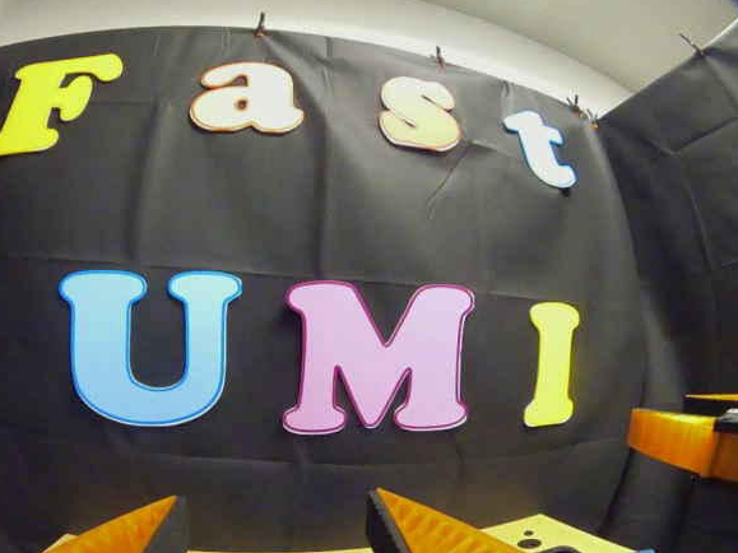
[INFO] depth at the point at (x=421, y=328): 0.72 m
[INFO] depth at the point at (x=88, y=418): 0.53 m
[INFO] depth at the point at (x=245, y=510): 0.59 m
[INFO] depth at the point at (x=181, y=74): 0.68 m
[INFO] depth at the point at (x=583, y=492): 0.78 m
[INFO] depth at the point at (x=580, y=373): 0.80 m
